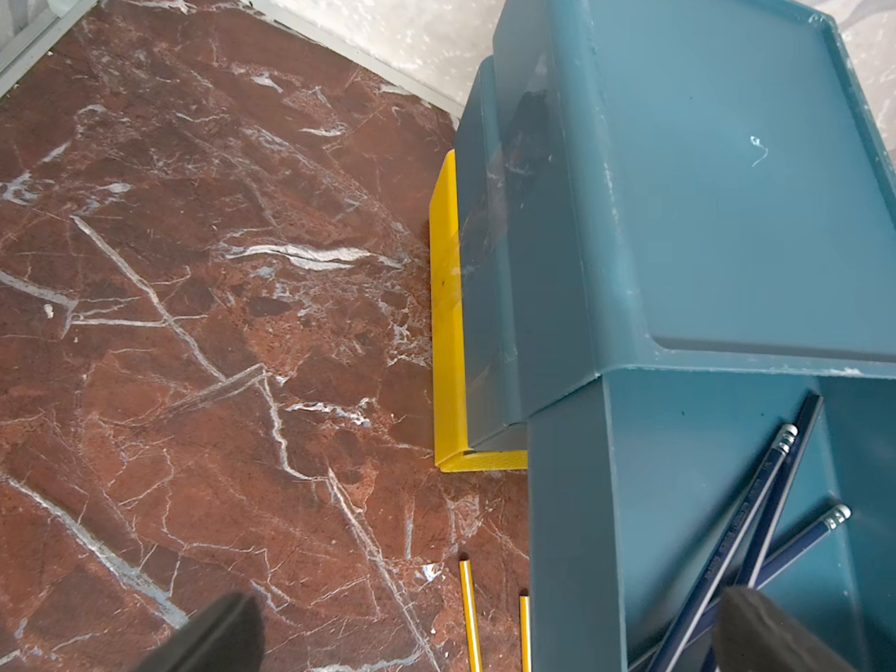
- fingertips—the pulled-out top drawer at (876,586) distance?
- 24.4 centimeters.
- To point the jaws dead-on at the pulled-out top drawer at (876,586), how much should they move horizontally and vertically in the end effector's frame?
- 19.2 centimeters right and 11.7 centimeters down.
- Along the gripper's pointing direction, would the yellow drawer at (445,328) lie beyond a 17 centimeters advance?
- Yes.
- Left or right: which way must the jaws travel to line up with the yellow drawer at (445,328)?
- Left.
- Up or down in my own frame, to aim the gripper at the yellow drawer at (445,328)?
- Down.
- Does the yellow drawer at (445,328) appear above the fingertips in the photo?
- Yes.
